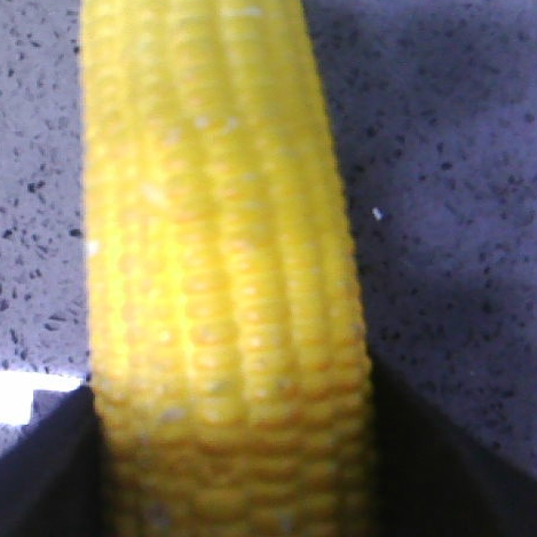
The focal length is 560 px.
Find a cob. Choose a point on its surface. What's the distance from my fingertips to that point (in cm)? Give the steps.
Where the fingertips would meet: pixel (243, 403), depth ≈ 11.7 cm
Cob: pixel (222, 298), depth ≈ 7.9 cm
Forward = object depth − fingertip depth = 7.9 − 11.7 = -3.8 cm
Right of the fingertips ≈ -0.4 cm
Down from the fingertips ≈ -2.5 cm
Distance = √(forward² + right² + down²) = √((-3.8)² + (-0.4)² + (-2.5)²) = 4.6 cm
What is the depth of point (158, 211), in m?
0.082
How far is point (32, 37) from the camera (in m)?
0.133
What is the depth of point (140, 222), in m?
0.083
